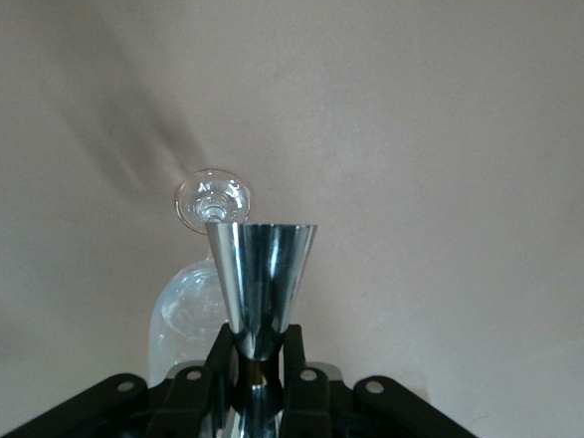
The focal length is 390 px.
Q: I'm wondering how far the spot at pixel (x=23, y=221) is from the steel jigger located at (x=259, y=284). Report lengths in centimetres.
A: Straight line: 30.5 cm.
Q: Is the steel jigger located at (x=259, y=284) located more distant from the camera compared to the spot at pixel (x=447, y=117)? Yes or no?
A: no
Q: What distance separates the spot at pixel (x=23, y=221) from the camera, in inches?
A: Approximately 13.0 in.
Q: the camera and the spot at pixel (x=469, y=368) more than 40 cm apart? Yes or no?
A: yes
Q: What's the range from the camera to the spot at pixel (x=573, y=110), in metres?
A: The camera is 0.359 m from the spot at pixel (x=573, y=110).
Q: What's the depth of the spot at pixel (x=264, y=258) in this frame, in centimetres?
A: That's 11.8 cm.
